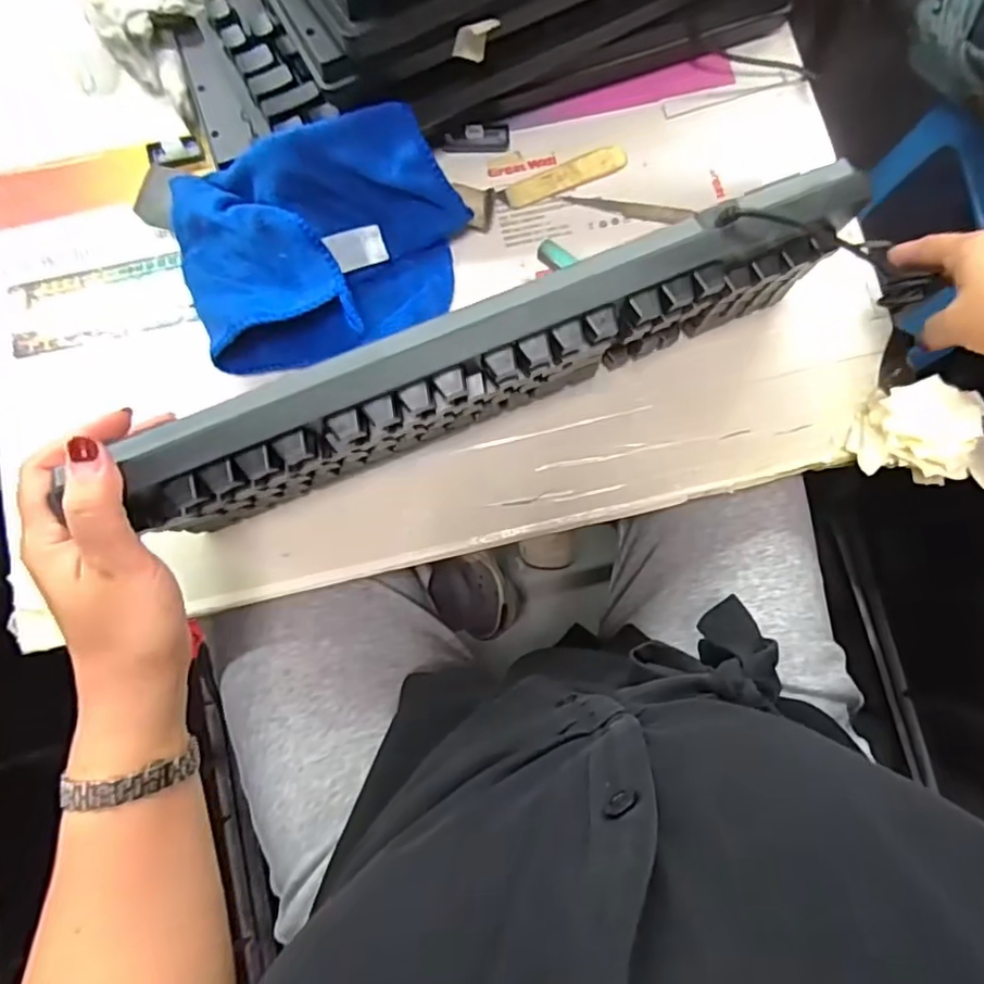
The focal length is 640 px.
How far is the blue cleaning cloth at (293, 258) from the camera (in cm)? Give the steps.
Edges: (187, 287), (460, 196)
Real size: about 19.3 cm
Size in pixels = sqrt((460 - 187)^2 + (287 - 196)^2) = 288 px
Distance = focal length * real size / size in pixels = 640 * 19.3 / 288 = 42.9 cm
